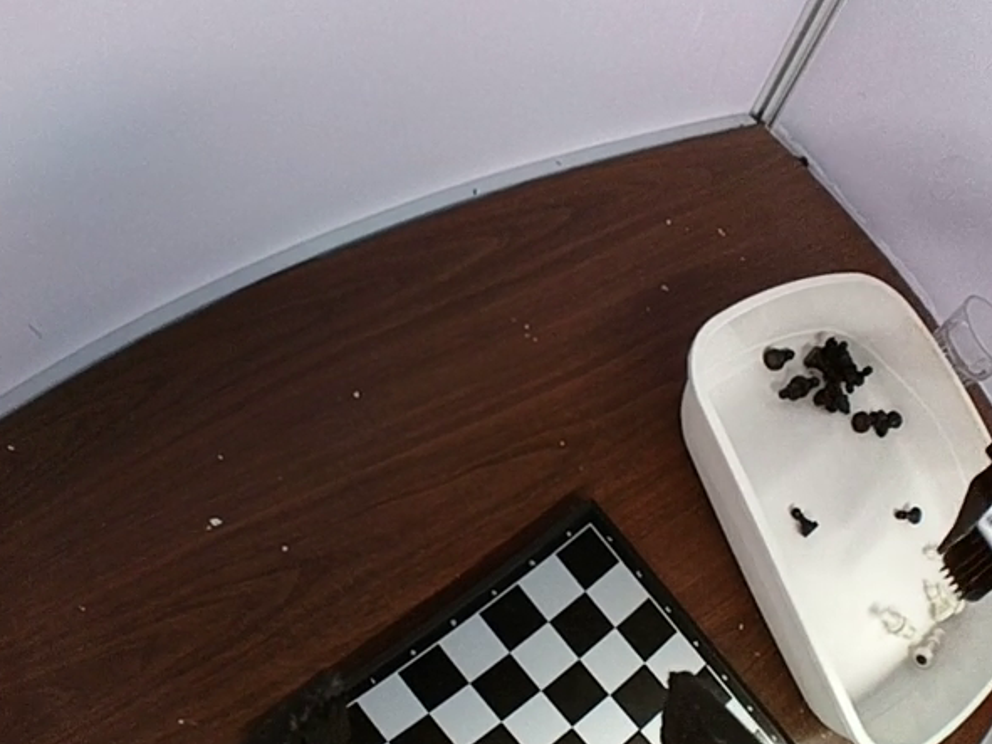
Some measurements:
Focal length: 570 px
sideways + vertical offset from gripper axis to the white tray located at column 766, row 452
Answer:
211 mm to the right, 118 mm down
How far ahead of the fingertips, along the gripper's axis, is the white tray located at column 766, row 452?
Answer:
Approx. 310 mm
